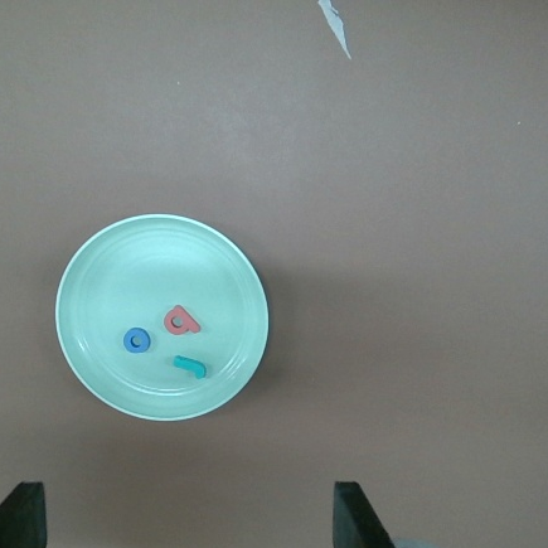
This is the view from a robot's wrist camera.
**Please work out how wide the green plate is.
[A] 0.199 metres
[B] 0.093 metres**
A

